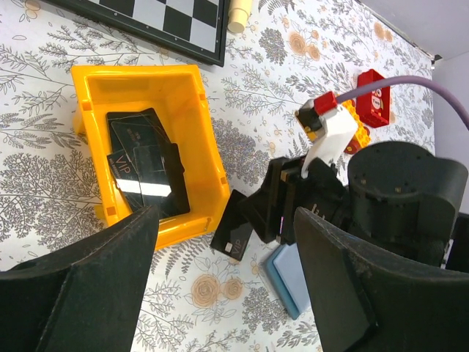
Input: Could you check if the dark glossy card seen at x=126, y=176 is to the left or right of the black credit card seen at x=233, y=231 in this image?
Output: left
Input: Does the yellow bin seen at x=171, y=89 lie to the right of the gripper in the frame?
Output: no
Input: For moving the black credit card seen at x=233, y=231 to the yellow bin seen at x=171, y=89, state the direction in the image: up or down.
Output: up
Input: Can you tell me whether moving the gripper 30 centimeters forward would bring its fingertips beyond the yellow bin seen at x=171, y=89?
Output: yes
